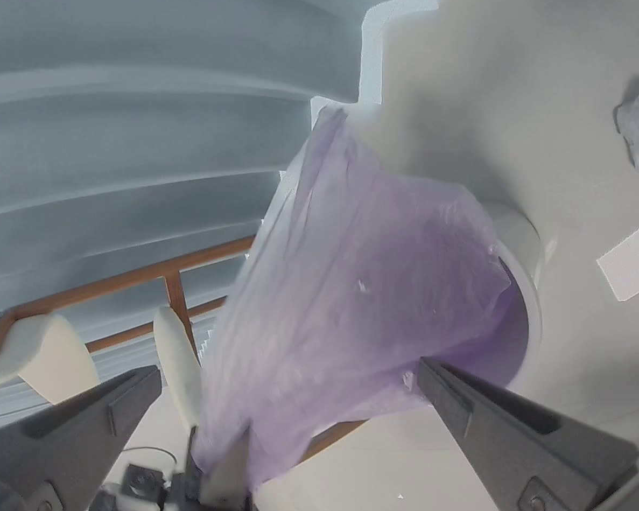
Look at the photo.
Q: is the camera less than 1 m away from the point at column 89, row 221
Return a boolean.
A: true
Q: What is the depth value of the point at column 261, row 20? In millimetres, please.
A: 309 mm
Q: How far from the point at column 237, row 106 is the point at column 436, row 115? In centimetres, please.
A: 35.9 cm
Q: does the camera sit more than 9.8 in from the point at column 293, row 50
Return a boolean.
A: true
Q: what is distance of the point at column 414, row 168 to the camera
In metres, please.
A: 0.489 m
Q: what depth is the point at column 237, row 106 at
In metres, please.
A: 0.466 m
